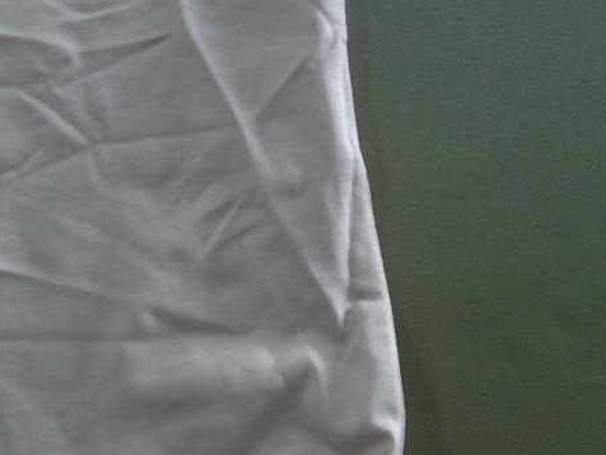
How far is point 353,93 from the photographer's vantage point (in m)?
0.160

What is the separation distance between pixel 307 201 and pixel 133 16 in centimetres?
7.0

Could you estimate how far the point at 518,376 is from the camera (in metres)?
0.149

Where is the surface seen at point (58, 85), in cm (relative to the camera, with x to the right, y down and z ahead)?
(-6.6, -3.8, 16.7)

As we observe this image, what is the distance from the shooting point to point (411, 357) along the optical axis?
152 millimetres

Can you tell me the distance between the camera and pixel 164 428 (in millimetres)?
155

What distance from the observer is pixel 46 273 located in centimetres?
16.2

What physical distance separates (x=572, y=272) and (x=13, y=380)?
0.147 meters

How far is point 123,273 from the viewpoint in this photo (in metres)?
0.160

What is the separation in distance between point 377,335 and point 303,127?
57 millimetres

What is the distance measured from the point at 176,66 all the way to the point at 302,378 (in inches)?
3.49

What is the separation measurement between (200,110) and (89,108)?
3.0cm

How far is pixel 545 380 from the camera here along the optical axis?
5.84 inches

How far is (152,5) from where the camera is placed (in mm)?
167

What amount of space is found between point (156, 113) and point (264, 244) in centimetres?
4.6

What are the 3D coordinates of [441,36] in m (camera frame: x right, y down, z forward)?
(0.036, -0.050, 0.160)

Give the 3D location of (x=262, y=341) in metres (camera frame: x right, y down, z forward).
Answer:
(-0.010, 0.029, 0.155)

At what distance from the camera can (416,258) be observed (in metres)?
0.154
